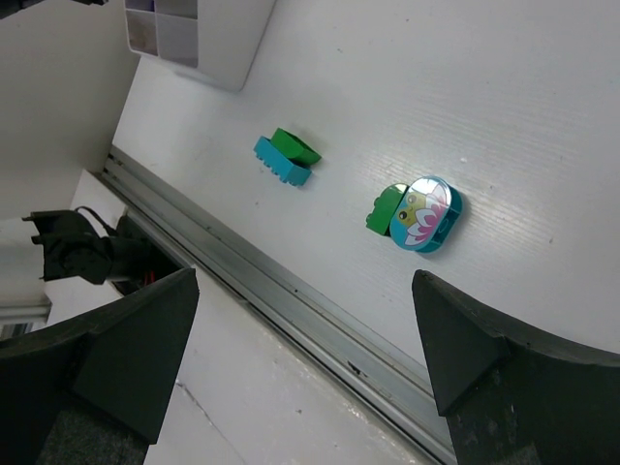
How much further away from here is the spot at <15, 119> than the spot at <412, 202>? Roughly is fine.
approx. 0.31 metres
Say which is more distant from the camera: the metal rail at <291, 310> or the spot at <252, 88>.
the spot at <252, 88>
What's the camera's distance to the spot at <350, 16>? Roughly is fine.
approx. 0.41 metres
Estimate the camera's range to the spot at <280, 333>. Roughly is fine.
approx. 0.42 metres
